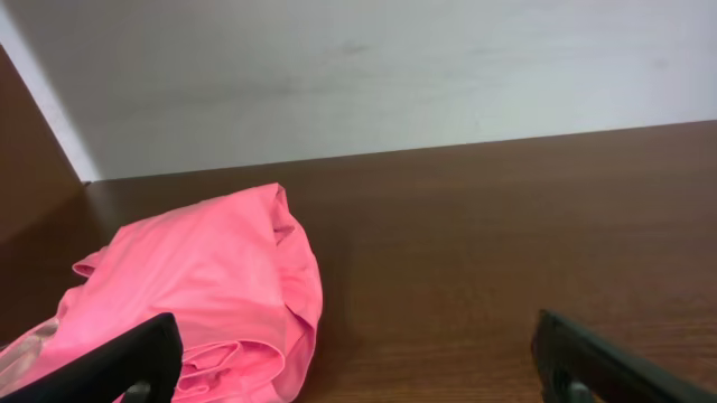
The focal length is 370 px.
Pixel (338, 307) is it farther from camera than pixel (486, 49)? no
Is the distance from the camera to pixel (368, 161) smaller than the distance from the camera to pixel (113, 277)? no
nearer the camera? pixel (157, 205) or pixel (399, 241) pixel (399, 241)
